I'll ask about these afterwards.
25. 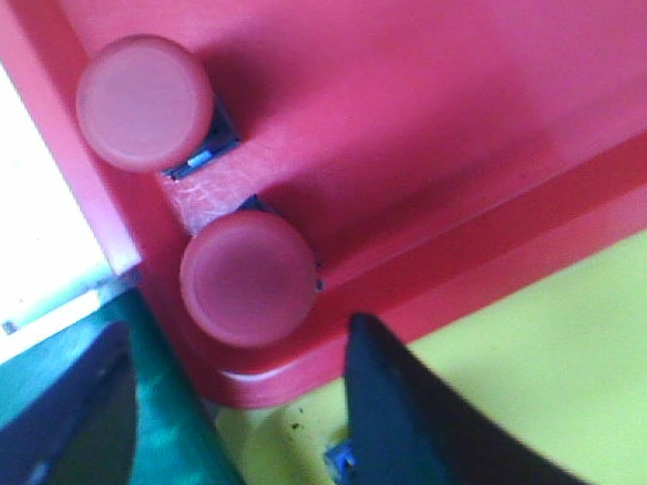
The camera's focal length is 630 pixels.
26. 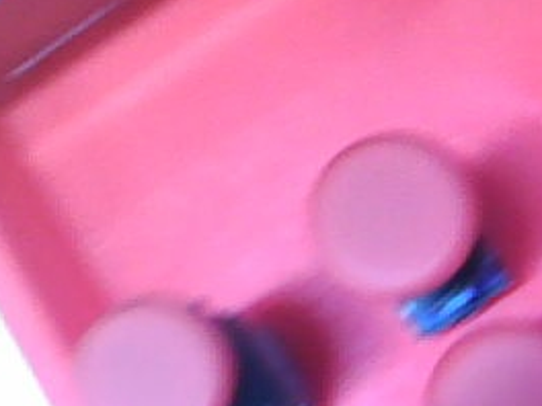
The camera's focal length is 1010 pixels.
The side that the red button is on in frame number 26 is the right.
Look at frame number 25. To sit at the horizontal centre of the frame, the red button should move right.
